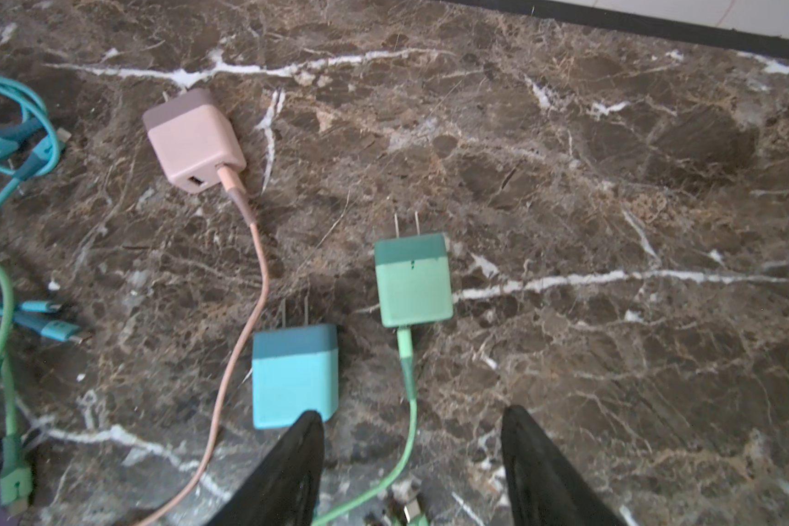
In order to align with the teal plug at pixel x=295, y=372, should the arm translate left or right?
Left for the teal plug at pixel x=295, y=372.
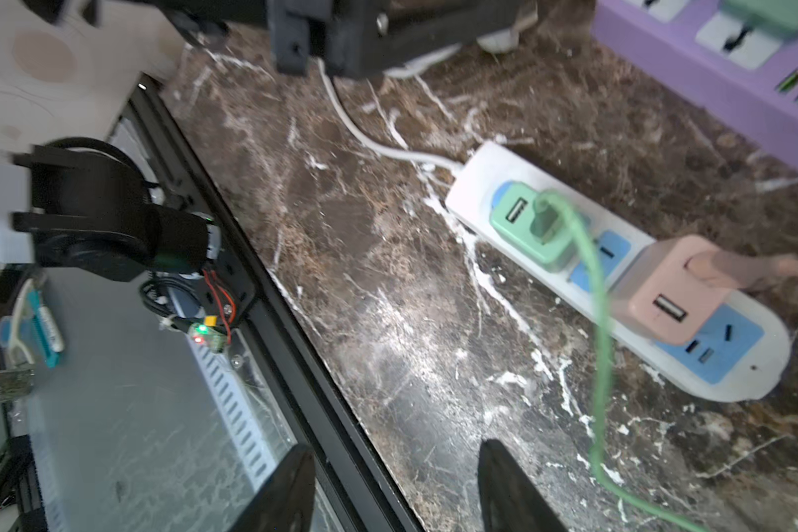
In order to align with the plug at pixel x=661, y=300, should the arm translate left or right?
Right for the plug at pixel x=661, y=300.
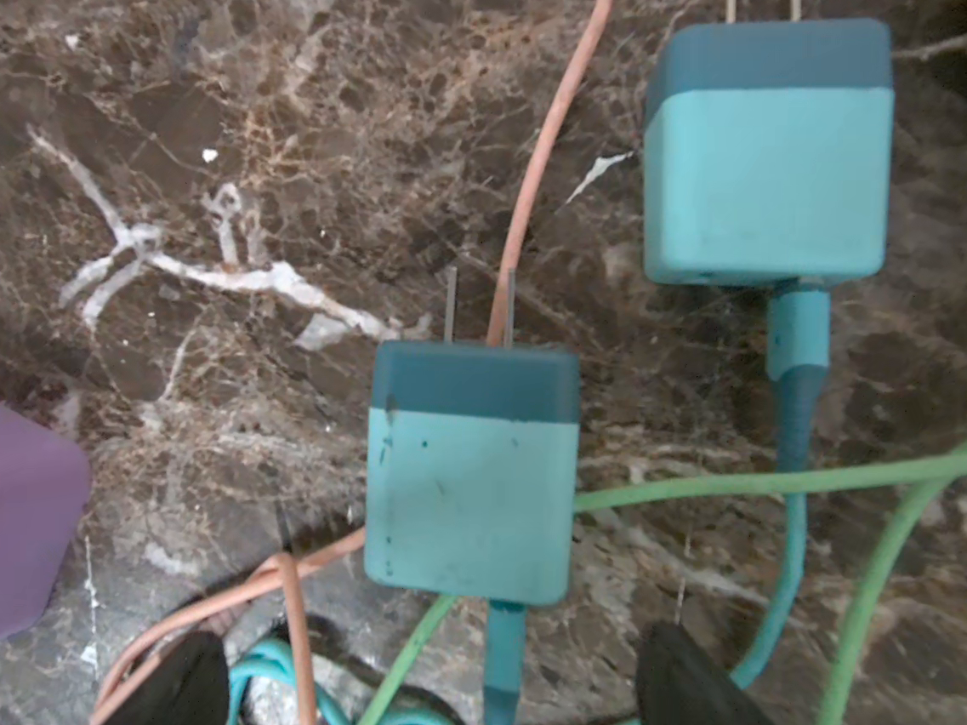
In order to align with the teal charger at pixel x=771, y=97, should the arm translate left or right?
Right for the teal charger at pixel x=771, y=97.
